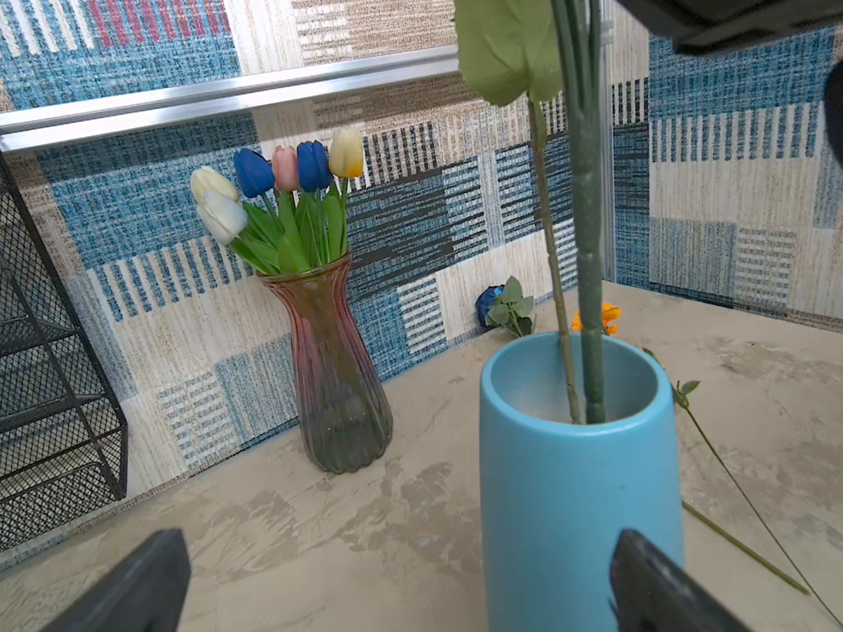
- gap fingertips the blue vase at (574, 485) (cm): 8.5
